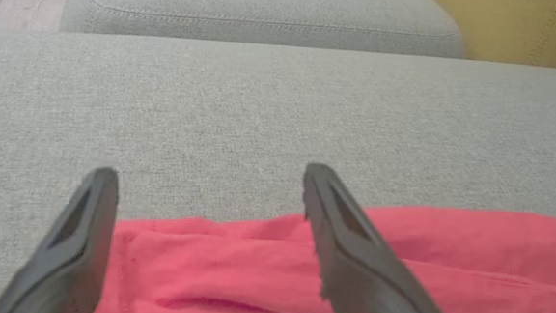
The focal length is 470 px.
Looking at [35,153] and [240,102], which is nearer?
[35,153]

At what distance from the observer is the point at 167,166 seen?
0.261 meters

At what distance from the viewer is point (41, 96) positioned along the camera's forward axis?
11.51 inches

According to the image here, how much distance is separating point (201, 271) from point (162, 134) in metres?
0.117

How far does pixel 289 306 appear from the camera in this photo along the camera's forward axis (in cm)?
18.9

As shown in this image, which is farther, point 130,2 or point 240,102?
point 130,2

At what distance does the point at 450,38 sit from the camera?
0.692m

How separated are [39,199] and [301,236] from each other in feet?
0.429

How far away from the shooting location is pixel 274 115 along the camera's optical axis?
32.5 centimetres

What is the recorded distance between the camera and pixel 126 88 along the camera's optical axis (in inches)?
12.60

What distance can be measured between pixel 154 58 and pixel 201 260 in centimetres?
22.9

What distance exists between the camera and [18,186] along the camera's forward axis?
0.742 ft

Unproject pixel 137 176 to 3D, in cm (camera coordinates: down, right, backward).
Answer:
(1.1, -7.6, -25.0)

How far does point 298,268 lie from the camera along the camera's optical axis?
0.199 meters

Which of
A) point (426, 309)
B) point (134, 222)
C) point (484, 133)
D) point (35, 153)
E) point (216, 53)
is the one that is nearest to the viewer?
point (426, 309)

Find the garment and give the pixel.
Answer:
[444, 297]

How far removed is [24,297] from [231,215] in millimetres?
175

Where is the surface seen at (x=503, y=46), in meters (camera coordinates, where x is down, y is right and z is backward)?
(-0.155, 0.314, -0.707)
